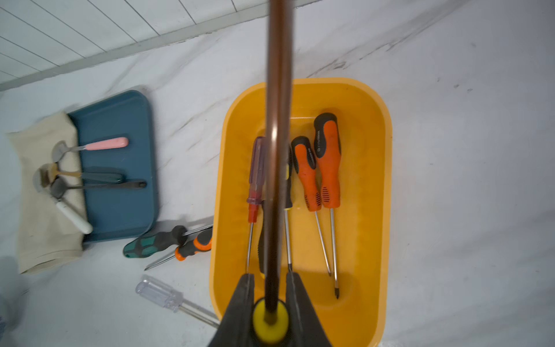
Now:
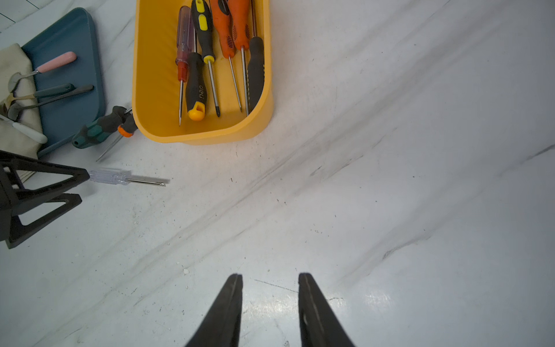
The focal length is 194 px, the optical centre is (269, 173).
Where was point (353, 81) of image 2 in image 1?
[455, 288]
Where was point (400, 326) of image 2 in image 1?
out of view
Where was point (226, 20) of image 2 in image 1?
[313, 176]
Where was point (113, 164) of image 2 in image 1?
[163, 277]
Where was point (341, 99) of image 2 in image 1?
[437, 304]
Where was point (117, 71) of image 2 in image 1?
[173, 173]
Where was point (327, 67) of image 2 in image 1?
[425, 259]
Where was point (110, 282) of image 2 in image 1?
out of view
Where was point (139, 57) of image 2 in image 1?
[217, 221]
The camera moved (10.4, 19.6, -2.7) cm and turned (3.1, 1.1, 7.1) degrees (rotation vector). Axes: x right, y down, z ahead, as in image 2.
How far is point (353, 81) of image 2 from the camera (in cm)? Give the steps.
Same point in image 1: (455, 288)
Lens distortion: small, but non-square pixels can throw off triangulation
Estimated depth ≈ 22.5 cm
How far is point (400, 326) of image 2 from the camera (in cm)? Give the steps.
Same point in image 1: out of view, so can't triangulate
Estimated depth ≈ 19.2 cm
